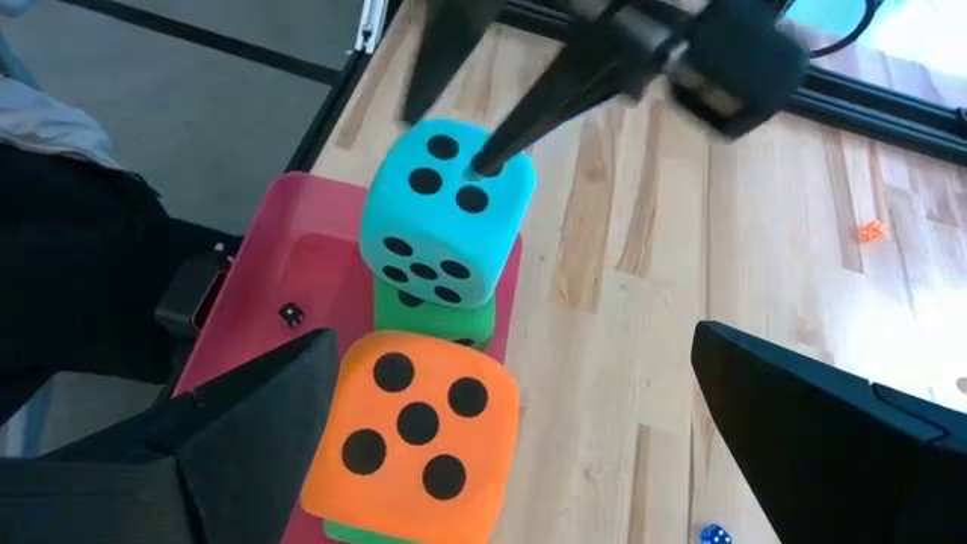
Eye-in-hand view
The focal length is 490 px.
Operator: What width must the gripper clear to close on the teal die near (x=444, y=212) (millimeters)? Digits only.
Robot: 76
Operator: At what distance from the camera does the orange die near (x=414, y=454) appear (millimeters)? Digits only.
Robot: 192
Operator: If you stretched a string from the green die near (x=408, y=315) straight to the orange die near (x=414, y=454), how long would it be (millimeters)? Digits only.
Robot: 122
